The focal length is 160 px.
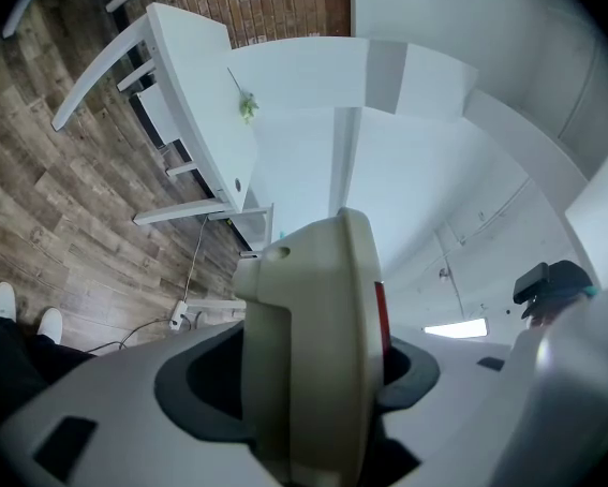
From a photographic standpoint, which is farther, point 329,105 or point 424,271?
point 424,271

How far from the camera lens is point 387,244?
2480 millimetres

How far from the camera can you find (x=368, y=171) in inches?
51.97

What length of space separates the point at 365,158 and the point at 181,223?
5.439 ft

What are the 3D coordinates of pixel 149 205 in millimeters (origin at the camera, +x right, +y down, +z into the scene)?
(-1090, -271, 861)

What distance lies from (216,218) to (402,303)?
4193mm

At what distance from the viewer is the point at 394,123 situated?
3.088ft

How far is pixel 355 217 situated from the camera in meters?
0.087

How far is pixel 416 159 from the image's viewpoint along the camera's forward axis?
120.1 cm

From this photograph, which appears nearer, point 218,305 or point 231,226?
point 218,305

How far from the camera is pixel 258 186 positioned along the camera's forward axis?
156.6 cm

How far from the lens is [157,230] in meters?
0.930

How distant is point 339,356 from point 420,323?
13.025 feet

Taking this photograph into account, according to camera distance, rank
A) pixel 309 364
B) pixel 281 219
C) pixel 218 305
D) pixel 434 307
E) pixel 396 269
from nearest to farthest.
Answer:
pixel 309 364
pixel 218 305
pixel 281 219
pixel 434 307
pixel 396 269

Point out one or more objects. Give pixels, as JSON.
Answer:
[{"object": "white table", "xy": [197, 98]}]

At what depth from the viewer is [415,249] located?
274.6cm

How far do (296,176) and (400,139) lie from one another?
3.187 feet

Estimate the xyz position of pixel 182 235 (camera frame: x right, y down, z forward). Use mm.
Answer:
(-1057, -70, 1212)
